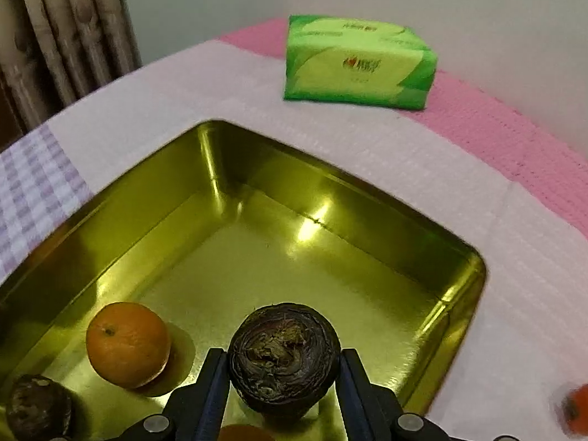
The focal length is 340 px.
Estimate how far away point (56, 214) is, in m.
0.215
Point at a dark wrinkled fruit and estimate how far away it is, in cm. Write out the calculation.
Position in the image: (284, 361)
Edges: (249, 406), (317, 311)
Size in the image = sqrt((317 - 249)**2 + (406 - 311)**2) = 117 px
True size ~ 4.1 cm
Depth = focal length * true size / size in the image = 340 * 4.1 / 117 = 11.9 cm
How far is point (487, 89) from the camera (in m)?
0.306
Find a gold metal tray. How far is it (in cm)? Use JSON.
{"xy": [461, 332], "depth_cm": 11.7}
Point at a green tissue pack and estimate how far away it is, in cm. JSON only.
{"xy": [358, 63], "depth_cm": 24.2}
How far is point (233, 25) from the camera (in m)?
0.530
